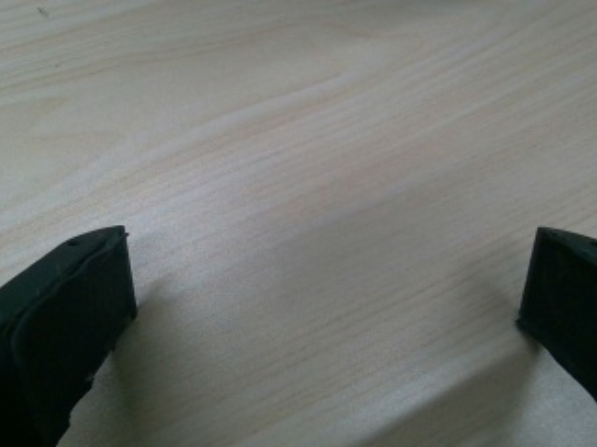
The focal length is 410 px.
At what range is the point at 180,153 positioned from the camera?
0.397 feet

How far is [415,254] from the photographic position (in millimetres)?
109

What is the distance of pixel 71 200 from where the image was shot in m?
0.11

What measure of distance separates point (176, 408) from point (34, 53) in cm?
12.7

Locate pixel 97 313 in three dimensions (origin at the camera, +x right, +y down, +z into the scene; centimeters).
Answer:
(-3.7, 1.7, 7.4)

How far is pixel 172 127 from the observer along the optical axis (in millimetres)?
125

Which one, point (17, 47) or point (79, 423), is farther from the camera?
point (17, 47)

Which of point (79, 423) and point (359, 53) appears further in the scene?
point (359, 53)

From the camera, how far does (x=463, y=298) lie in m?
0.10

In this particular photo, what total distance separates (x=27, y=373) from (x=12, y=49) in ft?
0.42

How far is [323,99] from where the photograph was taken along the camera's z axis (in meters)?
0.13

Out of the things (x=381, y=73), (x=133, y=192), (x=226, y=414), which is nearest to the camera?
(x=226, y=414)

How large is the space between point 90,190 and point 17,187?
22mm

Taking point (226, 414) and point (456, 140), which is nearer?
point (226, 414)

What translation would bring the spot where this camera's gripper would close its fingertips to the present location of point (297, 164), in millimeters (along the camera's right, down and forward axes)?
(-8, -25, 6)

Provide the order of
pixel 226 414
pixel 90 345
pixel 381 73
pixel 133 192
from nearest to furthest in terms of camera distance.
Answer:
pixel 90 345, pixel 226 414, pixel 133 192, pixel 381 73

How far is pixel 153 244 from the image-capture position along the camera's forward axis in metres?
0.11

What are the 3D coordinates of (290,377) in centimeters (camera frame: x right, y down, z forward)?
(-0.2, 3.6, 9.6)

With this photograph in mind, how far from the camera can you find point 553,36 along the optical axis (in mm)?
144

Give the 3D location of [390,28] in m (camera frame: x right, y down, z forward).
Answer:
(0.033, -0.070, 0.144)

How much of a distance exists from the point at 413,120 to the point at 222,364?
0.299ft

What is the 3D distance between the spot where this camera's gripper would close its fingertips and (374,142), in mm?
37

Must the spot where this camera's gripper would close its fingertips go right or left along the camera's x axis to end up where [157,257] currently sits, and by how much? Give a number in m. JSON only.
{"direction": "left", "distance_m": 0.046}

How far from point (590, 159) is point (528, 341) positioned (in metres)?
0.06

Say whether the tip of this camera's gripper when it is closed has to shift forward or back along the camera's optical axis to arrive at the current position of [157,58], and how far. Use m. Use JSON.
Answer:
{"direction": "forward", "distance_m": 0.023}

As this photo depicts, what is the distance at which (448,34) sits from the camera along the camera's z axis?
14.4cm

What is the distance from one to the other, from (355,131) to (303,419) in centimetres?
8.2
